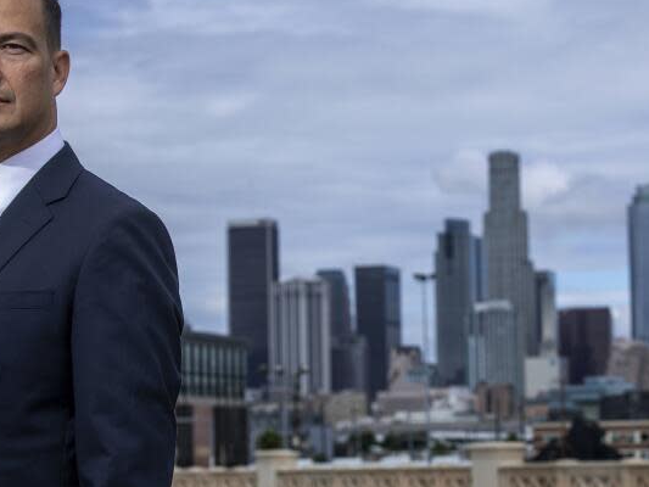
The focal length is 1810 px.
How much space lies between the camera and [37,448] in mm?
3230

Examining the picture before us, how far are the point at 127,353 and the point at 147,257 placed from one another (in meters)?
0.19

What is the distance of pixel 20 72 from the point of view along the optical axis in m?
3.42

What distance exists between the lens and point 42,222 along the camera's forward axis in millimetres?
3365

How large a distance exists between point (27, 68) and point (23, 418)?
0.67 meters

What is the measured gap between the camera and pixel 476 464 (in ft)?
96.3

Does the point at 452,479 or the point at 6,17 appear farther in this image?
the point at 452,479

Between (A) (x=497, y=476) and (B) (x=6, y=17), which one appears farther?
(A) (x=497, y=476)

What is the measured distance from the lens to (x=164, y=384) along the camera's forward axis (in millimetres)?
3298

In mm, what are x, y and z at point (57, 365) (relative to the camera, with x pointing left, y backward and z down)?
(480, -3264, 220)

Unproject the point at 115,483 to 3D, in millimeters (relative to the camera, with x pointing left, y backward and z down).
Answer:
(362, -3138, 416)

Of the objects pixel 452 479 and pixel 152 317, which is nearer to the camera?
pixel 152 317

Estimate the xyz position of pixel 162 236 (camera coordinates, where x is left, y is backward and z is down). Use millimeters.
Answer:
(303, -3395, -13)

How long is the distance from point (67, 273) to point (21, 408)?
10.1 inches

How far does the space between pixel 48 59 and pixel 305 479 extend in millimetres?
32192

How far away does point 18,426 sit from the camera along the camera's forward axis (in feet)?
10.6

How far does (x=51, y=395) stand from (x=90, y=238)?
293 millimetres

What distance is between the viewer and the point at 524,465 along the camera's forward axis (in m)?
28.4

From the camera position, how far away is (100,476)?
3132 mm

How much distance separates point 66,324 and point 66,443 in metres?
0.21

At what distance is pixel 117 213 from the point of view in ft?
11.0
